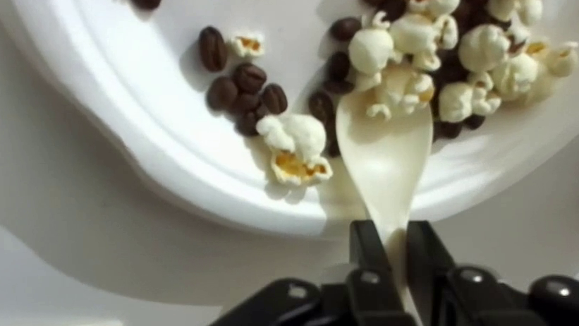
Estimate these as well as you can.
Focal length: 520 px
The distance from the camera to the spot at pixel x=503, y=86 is 19.2 centimetres.
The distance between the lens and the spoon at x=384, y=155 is 18.0 centimetres.
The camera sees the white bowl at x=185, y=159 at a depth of 15.7 centimetres.
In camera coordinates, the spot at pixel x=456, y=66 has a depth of 18.5 centimetres.
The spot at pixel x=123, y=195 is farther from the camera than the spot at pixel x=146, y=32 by 2.7 centimetres.
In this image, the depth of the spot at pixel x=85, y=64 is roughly 13.8 centimetres.
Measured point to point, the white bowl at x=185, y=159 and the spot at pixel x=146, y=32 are 3.8 centimetres apart.
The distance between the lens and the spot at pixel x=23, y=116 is 15.2 centimetres.
